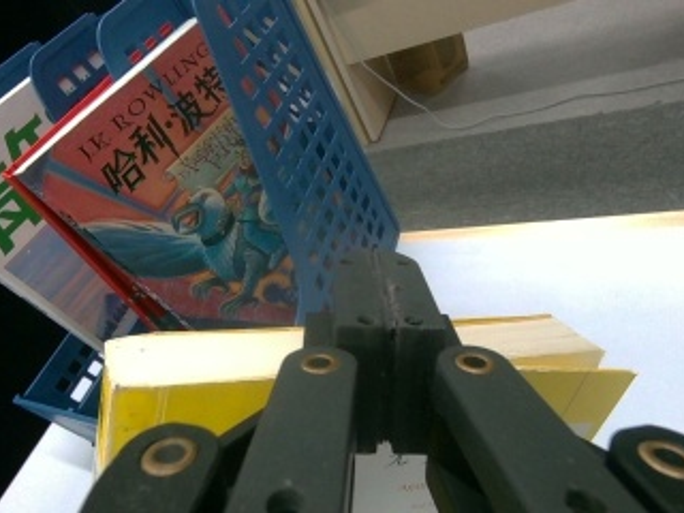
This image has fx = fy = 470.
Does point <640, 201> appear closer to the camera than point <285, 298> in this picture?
no
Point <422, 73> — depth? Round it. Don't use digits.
one hundred eighty-five centimetres
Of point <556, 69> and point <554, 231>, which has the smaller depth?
point <554, 231>
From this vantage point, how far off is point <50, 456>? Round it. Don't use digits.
forty-five centimetres
